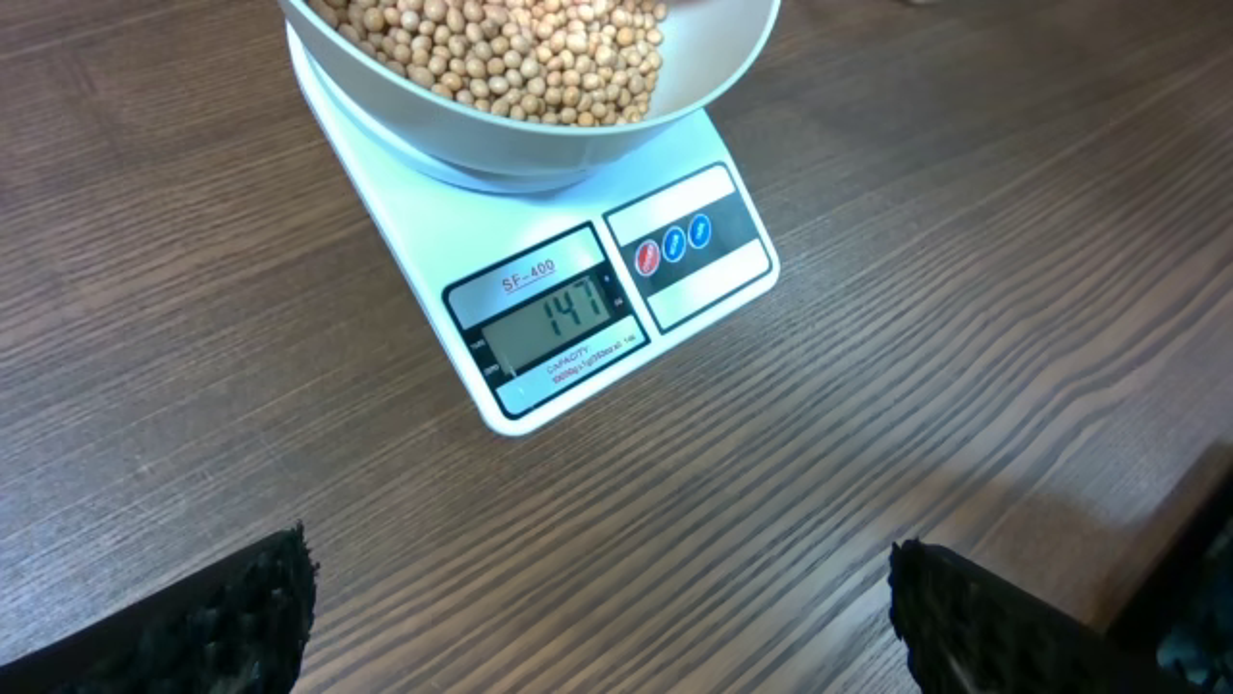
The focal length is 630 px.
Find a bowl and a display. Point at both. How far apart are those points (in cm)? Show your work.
Bowl: pixel (717, 29), depth ≈ 22.4 cm
Display: pixel (524, 336), depth ≈ 23.9 cm
Gap in the image plane ≈ 13.1 cm
Depth gap = 23.9 − 22.4 = 1.5 cm
Straight-line distance = √(gap in the image plane² + depth gap²) = √(13.1² + 1.5²) = 13.2 cm
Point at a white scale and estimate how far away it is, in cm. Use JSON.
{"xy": [571, 278], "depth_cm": 24.8}
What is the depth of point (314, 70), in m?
0.223
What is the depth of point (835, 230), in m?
0.323
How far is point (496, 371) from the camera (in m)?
0.233
